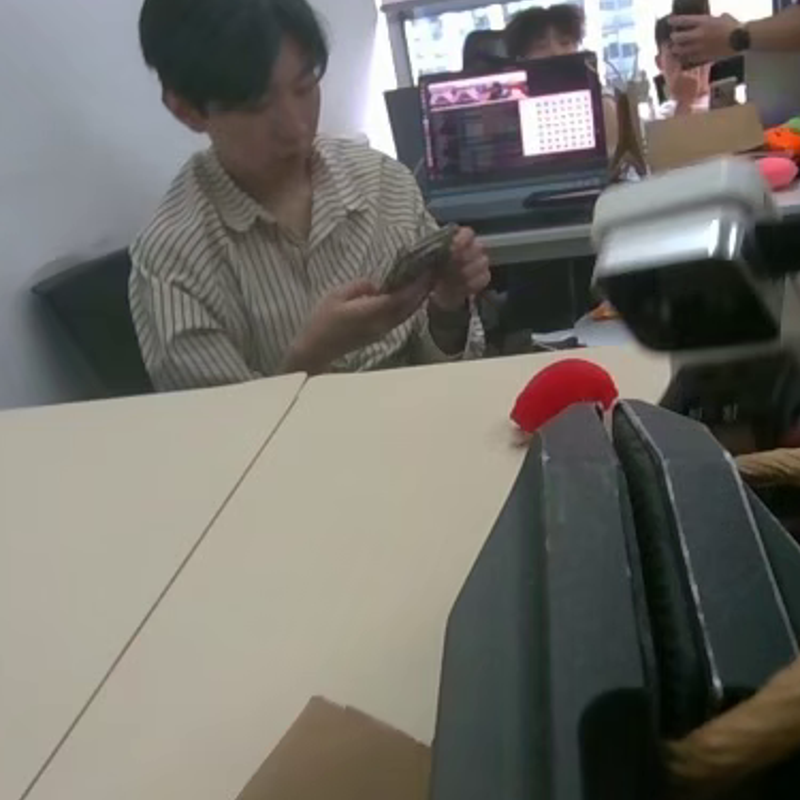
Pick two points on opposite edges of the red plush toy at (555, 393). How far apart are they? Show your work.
True size ≈ 7.0 cm
Endpoints: (512, 408), (609, 375)
Size in the image = sqrt((609 - 512)^2 + (408 - 375)^2) = 102 px
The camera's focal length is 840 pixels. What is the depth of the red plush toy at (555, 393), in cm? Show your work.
Distance = focal length * true size / size in the image = 840 * 7.0 / 102 = 57.6 cm
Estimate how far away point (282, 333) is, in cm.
104.5
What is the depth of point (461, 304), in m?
1.02
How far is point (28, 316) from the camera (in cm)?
110.0
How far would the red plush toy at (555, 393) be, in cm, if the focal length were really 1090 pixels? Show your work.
Distance = focal length * true size / size in the image = 1090 * 7.0 / 102 = 74.8 cm
